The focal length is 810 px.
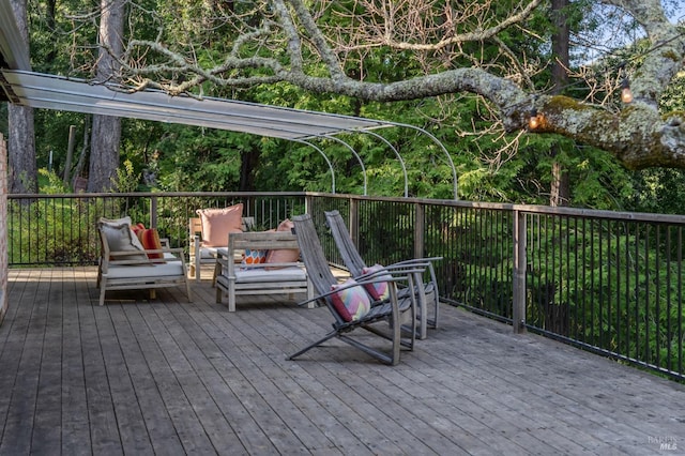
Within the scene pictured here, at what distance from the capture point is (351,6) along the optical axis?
16781 millimetres

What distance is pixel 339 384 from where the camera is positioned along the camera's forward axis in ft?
15.9

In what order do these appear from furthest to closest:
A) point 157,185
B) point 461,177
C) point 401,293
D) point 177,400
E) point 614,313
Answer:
point 157,185 → point 461,177 → point 614,313 → point 401,293 → point 177,400

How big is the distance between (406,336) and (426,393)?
1.67 m

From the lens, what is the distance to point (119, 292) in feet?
29.9

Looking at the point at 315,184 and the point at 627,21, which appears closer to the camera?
the point at 627,21

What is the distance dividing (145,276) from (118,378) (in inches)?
127

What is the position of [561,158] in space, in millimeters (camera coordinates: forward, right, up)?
(14211, 3852, 1215)

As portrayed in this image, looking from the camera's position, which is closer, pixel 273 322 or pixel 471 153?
pixel 273 322

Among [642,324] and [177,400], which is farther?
[642,324]

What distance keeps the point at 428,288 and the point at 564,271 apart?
669 centimetres

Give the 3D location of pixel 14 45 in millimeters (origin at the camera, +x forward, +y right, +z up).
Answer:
(6355, -2582, 1436)

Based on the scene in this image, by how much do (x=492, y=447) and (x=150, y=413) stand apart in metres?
1.77

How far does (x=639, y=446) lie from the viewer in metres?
3.66

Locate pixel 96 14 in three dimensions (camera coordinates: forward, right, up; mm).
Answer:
(10453, -3180, 2764)

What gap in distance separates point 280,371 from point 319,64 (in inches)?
429

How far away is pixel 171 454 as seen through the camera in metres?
3.57

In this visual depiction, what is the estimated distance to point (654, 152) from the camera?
13.6 feet

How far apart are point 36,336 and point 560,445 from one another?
4.40 m

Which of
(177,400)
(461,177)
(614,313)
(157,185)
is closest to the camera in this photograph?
(177,400)

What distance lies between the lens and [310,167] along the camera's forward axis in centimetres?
1686

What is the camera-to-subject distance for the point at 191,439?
3.78m

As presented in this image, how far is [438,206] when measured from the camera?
797cm
